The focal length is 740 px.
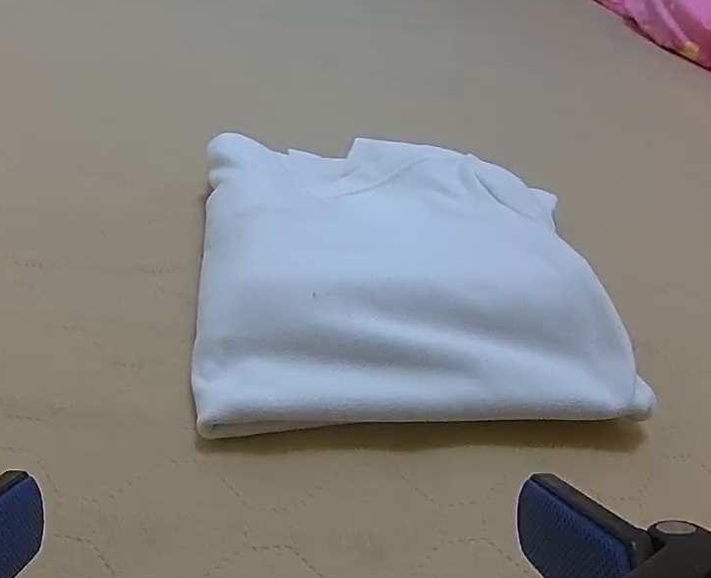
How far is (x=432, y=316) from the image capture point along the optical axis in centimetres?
38.4

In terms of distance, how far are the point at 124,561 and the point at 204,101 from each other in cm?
54.4

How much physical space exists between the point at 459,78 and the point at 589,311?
558mm

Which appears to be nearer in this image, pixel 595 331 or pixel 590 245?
pixel 595 331

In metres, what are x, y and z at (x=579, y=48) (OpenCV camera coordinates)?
(0.371, -0.391, 1.124)

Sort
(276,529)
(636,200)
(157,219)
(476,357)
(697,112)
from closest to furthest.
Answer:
(276,529) → (476,357) → (157,219) → (636,200) → (697,112)

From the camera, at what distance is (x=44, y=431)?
34.2cm

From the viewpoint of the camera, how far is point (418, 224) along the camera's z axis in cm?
44.3

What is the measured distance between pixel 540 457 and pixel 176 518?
0.607 ft

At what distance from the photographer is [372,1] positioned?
118.6cm

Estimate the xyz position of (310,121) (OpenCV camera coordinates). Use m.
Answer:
(-0.043, -0.165, 0.711)

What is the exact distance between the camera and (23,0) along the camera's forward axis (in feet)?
3.526

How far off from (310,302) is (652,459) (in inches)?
8.14

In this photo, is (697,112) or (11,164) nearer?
(11,164)

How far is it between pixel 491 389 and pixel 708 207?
0.428m

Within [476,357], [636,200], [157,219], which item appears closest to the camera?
[476,357]

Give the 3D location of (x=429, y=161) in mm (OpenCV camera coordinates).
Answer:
(55, -94, 538)

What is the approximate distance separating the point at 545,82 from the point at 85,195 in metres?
0.633

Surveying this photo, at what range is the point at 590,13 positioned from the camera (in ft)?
4.575

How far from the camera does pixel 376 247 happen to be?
0.409 metres

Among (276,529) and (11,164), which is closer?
(276,529)

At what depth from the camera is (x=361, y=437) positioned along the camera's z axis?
1.200ft

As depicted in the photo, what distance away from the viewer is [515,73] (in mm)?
936
